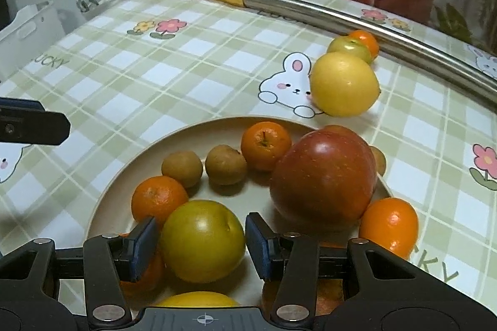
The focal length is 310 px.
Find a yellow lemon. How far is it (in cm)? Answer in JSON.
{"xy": [342, 81], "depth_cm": 23.0}
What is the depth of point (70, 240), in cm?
21.6
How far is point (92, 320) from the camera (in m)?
0.055
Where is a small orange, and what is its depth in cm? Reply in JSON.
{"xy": [156, 196], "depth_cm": 19.1}
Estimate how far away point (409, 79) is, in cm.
28.8
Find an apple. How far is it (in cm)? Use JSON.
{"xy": [324, 183], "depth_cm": 15.9}
